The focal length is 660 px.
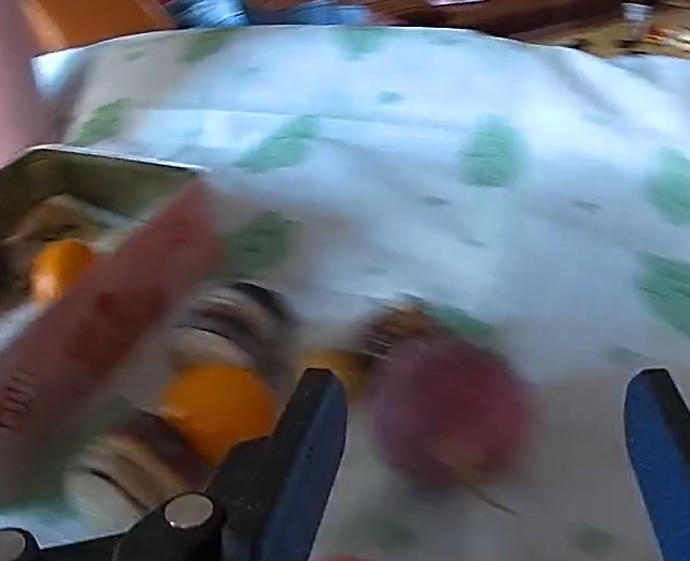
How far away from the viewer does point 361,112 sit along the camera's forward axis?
1.488 feet

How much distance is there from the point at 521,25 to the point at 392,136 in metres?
2.340

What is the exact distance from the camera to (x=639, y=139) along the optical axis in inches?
15.05

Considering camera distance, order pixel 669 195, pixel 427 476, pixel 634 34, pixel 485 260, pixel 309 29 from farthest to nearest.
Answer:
pixel 634 34 > pixel 309 29 > pixel 669 195 > pixel 485 260 > pixel 427 476

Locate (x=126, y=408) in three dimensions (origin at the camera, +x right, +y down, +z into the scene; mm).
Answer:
(-92, 53, 260)

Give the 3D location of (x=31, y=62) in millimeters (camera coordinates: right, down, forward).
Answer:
(-261, -164, 468)

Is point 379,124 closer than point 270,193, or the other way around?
point 270,193

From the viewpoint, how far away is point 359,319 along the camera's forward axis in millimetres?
294

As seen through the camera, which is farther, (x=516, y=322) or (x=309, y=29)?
(x=309, y=29)

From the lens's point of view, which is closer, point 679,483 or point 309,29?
point 679,483

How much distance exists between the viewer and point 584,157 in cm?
39.5

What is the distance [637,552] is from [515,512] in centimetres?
4.2

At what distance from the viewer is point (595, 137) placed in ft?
1.292

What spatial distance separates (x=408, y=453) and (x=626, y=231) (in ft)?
0.672

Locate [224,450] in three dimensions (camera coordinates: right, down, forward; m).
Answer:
(-0.042, 0.057, 0.217)

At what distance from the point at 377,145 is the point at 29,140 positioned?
0.282 meters

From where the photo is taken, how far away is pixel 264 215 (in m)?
0.380

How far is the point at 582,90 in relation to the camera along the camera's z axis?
1.331 ft

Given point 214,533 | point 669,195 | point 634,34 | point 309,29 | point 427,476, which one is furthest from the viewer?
point 634,34

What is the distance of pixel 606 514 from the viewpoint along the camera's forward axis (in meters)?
0.195

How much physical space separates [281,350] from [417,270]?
0.271ft

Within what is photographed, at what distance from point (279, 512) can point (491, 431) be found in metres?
0.115

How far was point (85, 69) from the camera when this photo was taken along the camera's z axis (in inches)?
21.44
